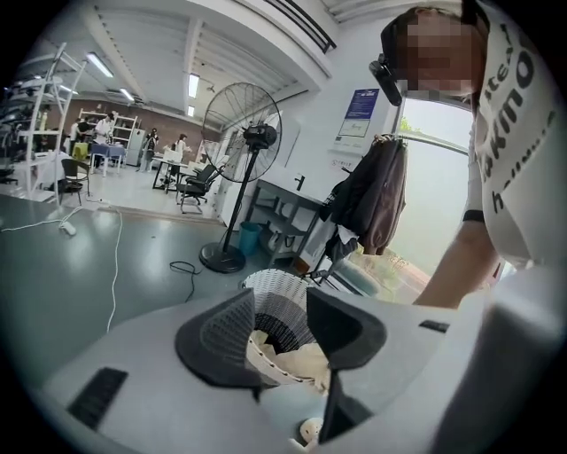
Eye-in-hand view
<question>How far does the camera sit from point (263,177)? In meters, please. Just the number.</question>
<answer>1.505</answer>
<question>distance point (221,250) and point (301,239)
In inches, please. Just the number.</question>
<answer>31.3</answer>
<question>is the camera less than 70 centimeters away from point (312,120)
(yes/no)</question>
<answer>no</answer>
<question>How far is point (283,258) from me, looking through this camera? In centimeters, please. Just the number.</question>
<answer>154.3</answer>
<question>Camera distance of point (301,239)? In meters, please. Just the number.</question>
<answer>1.376</answer>
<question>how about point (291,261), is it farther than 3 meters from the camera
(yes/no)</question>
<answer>no</answer>
